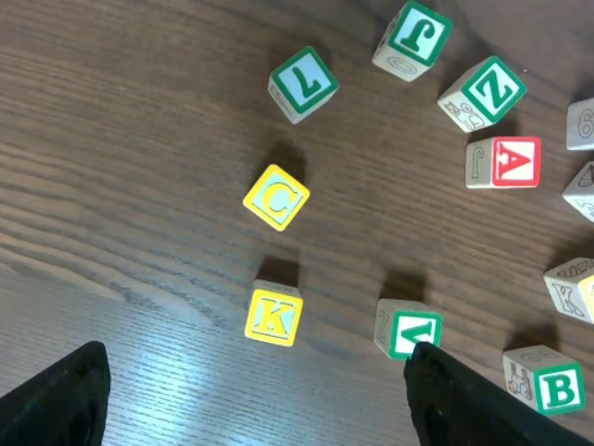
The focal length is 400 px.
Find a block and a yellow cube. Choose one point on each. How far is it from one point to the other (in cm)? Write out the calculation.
Block: at (420, 29), depth ≈ 23.4 cm
Yellow cube: at (277, 197), depth ≈ 23.7 cm
Difference in the image plane ≈ 12.9 cm
Depth difference = 23.7 - 23.4 = 0.3 cm
Total distance = sqrt(difference in the image plane^2 + depth difference^2) = sqrt(12.9^2 + 0.3^2) = 12.9 cm
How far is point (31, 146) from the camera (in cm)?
26.4
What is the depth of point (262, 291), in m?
0.240
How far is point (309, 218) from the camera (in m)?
0.269
